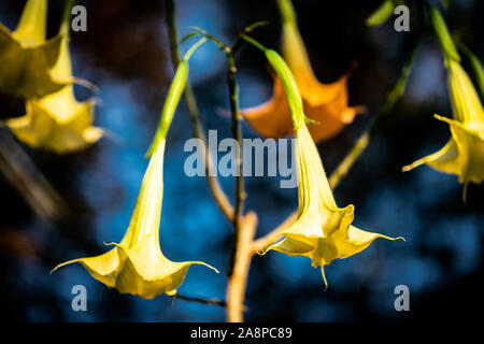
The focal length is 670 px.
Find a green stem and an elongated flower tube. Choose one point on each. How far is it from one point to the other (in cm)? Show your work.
Green stem: at (238, 153), depth ≈ 72.2 cm
Elongated flower tube: at (144, 228), depth ≈ 64.7 cm
Difference across the image ≈ 11.8 cm
Depth difference = 72.2 - 64.7 = 7.5 cm
Total distance = √(difference across the image² + depth difference²) = √(11.8² + 7.5²) = 14.0 cm
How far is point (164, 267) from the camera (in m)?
0.617
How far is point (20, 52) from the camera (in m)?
0.741
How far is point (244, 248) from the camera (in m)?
0.808
